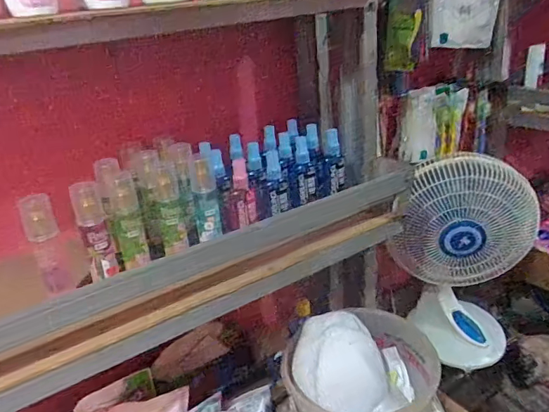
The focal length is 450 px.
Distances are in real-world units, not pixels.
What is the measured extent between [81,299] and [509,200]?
854mm

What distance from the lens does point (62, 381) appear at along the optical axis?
0.565m

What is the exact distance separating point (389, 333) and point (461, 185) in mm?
357

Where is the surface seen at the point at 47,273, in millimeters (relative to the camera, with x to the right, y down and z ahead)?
(-286, 85, 567)

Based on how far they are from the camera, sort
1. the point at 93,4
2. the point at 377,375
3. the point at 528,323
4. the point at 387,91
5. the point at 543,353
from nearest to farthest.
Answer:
the point at 93,4
the point at 377,375
the point at 387,91
the point at 543,353
the point at 528,323

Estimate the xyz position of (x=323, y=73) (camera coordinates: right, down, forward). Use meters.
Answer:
(0.096, -0.260, 0.870)

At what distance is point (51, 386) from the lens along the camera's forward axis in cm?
55.8

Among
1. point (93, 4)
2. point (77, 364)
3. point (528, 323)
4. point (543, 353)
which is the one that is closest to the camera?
point (93, 4)

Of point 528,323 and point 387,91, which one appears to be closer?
point 387,91

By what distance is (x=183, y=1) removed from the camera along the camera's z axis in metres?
0.551

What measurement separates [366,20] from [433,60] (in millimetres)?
336

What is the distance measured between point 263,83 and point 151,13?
0.337 m

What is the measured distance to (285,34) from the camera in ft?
2.675

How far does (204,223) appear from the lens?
648mm

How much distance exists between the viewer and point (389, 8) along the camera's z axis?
880 mm

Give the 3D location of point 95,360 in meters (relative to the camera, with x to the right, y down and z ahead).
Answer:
(-0.229, 0.196, 0.578)

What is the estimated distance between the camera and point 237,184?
2.194ft

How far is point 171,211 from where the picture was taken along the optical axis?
2.025 ft

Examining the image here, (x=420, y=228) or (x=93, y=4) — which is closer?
(x=93, y=4)

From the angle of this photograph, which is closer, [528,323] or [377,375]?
[377,375]

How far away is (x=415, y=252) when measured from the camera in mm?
1076

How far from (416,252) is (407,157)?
0.231 meters

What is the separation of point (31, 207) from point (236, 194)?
0.274 meters
